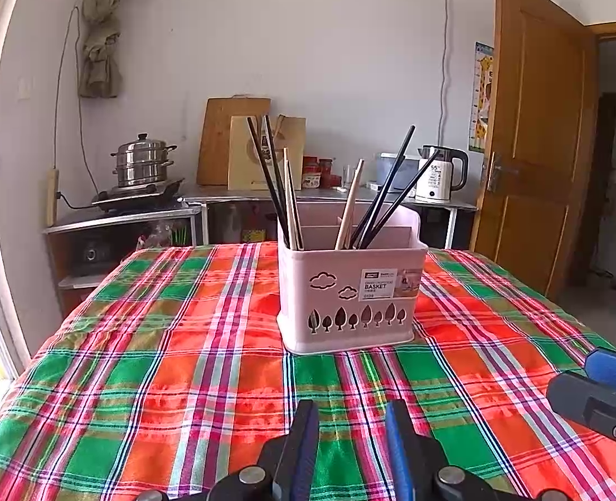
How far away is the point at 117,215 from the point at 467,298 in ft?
4.055

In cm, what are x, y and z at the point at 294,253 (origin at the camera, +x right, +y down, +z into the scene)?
(-1.3, 0.3, 31.3)

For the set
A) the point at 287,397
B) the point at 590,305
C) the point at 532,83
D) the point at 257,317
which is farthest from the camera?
the point at 590,305

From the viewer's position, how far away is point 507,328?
38.7 cm

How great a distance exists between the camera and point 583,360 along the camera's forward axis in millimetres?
311

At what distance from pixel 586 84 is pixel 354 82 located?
128.1 cm

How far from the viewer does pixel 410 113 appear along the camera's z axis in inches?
65.21

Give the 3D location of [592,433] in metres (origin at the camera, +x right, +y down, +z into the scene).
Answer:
(0.261, 0.156, 0.200)

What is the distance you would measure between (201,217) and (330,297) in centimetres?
103.7

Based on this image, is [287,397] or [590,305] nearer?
[287,397]

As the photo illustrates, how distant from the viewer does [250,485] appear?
0.215 ft

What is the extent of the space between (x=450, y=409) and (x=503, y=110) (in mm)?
1437

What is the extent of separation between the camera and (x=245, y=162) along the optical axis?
1.394m

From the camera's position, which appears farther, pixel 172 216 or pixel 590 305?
pixel 590 305

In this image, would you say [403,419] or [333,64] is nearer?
[403,419]

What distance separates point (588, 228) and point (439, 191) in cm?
236.7

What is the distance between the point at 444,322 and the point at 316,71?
5.056ft

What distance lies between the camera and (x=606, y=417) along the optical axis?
0.076m

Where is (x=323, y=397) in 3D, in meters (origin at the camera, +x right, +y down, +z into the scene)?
(0.012, 0.125, 0.275)

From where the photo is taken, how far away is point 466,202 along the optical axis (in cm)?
145.4

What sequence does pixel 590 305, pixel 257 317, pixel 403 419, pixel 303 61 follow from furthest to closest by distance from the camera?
pixel 590 305 → pixel 303 61 → pixel 257 317 → pixel 403 419

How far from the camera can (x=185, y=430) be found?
0.230 m

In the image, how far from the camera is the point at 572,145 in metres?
1.367
